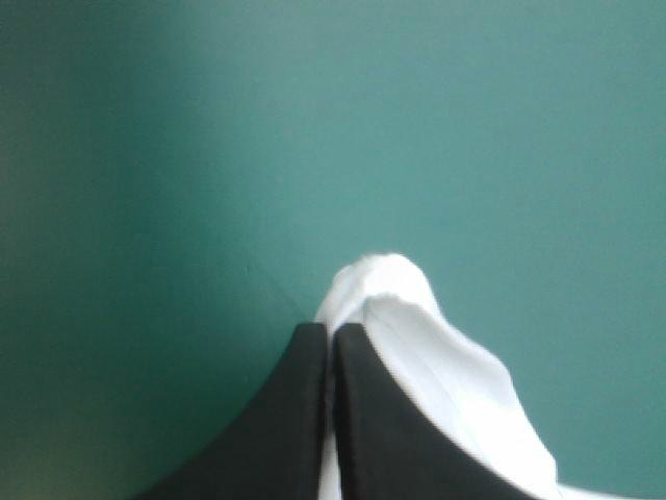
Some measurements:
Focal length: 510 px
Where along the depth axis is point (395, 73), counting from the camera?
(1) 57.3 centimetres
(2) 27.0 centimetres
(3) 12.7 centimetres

2

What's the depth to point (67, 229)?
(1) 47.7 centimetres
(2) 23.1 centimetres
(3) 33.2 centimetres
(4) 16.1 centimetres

2

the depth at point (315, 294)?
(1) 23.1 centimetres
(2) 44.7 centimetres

1

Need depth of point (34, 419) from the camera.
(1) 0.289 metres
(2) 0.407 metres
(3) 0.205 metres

3

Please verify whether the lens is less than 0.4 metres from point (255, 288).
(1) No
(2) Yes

2

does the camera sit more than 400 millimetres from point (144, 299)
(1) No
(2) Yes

1

